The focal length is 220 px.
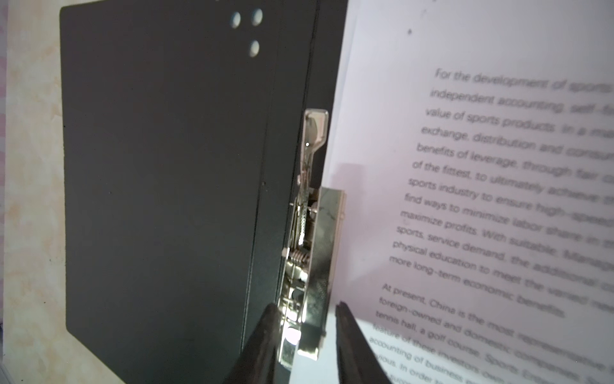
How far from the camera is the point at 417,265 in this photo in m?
0.09

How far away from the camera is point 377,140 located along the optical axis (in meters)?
0.10

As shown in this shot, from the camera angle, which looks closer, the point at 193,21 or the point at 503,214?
the point at 503,214

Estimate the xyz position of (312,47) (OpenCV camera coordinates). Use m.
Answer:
(0.004, -0.067, 0.106)

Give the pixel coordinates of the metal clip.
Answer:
(316, 213)

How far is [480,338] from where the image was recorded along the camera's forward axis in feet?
0.28

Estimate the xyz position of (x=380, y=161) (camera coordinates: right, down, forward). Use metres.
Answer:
(0.033, -0.013, 0.095)

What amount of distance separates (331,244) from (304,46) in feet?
0.30

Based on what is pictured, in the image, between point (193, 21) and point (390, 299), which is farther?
point (193, 21)

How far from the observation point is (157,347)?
0.17 m

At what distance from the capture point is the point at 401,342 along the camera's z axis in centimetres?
9.7

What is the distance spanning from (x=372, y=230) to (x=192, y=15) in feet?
0.53

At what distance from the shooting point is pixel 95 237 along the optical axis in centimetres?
19.9

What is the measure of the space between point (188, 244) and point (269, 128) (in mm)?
96

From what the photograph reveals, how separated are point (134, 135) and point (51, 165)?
0.507ft

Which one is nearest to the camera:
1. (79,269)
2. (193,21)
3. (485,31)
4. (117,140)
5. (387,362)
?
(485,31)

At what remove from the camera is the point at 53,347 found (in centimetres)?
26.4

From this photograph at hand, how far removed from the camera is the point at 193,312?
153 mm
